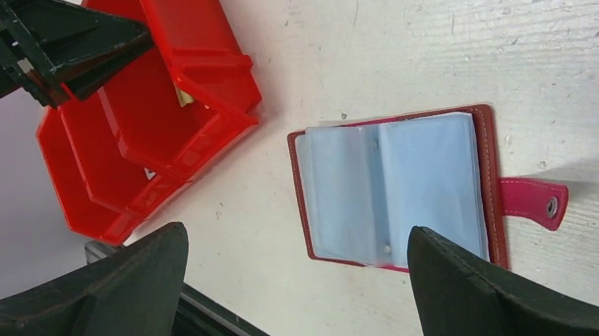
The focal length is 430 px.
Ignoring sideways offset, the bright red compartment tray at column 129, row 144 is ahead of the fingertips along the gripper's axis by 7 in.
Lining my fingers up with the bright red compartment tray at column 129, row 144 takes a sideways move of 6 in to the left.
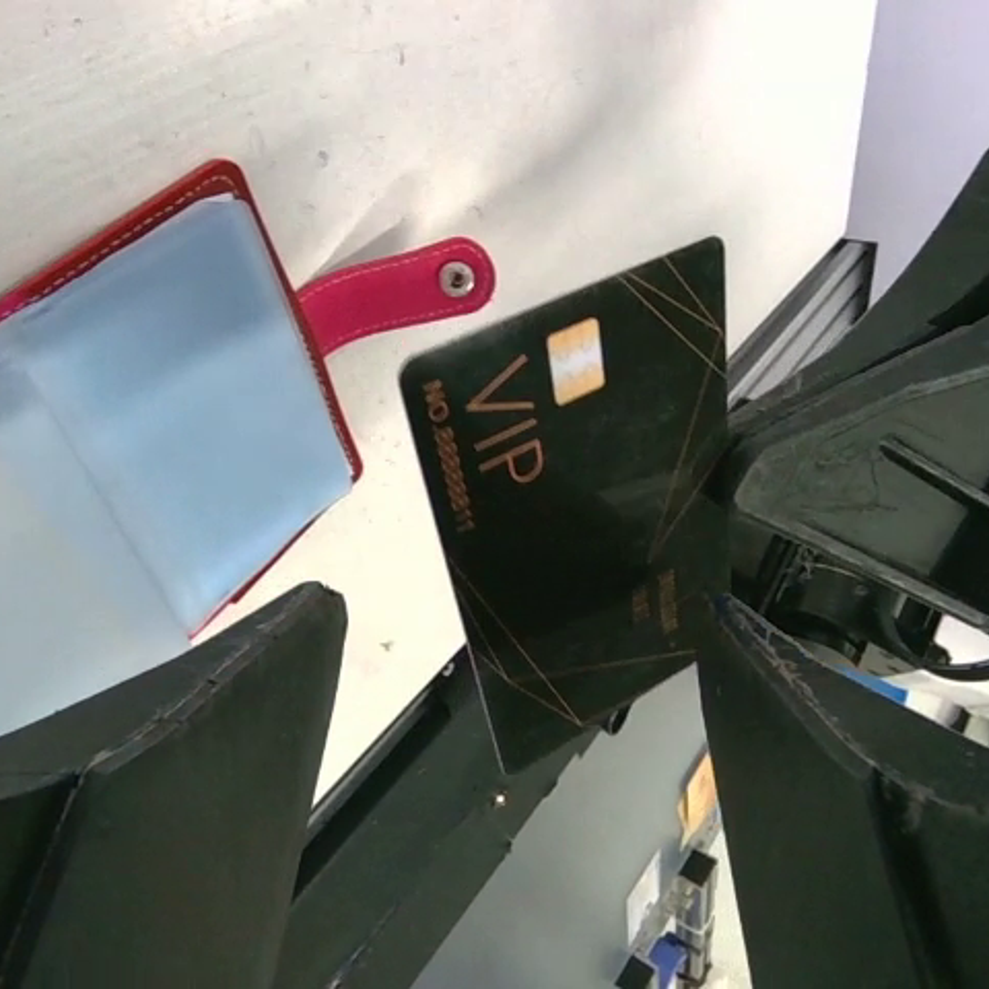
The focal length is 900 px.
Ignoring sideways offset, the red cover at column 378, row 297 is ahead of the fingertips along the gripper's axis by 5 in.
